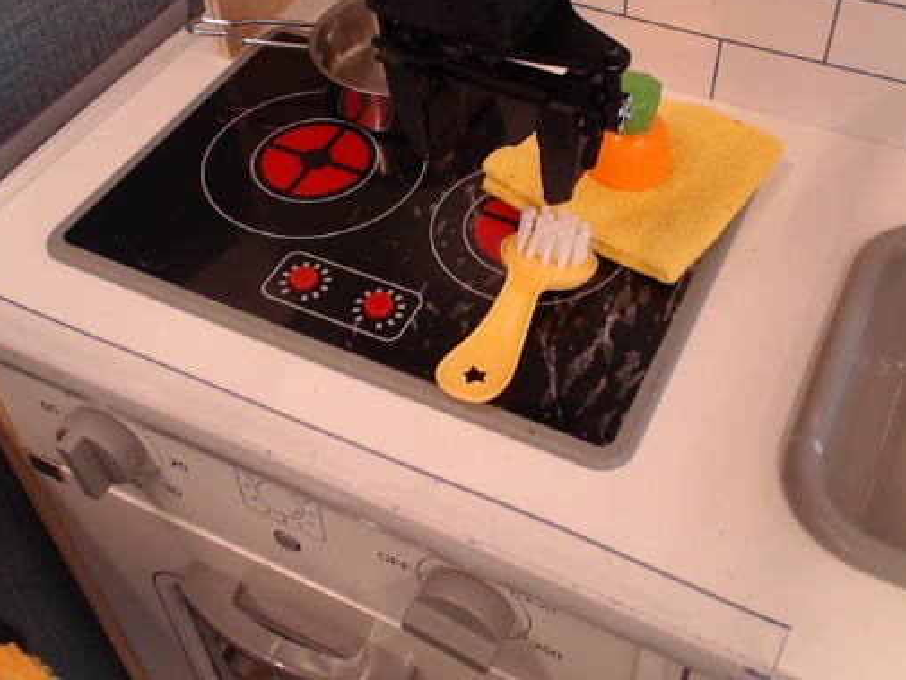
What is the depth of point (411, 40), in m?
0.395
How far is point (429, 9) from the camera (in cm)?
38.3
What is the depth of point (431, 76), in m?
0.404
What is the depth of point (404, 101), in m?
0.407
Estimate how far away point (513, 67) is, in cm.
38.5
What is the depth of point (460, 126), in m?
0.435
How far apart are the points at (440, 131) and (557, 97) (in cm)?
7.1
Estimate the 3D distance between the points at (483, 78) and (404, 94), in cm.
3.3
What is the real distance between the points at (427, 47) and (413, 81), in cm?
1.4
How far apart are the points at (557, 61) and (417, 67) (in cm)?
6.0
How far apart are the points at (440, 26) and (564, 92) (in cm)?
4.9
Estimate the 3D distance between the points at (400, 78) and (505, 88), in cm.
4.0
